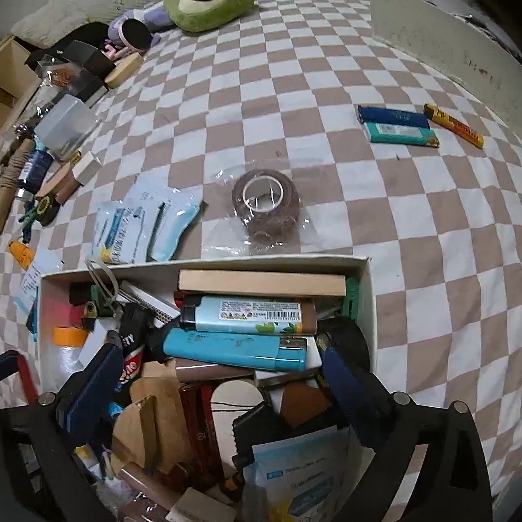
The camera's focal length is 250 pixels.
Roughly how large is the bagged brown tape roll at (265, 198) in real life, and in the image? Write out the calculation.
Real span ≈ 5.6 cm
Edges: (251, 170), (284, 237)
Span in pixels = √((284 - 251)² + (237 - 170)²) = 75 px
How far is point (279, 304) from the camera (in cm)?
13.9
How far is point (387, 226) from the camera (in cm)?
15.6
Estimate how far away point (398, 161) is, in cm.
15.9
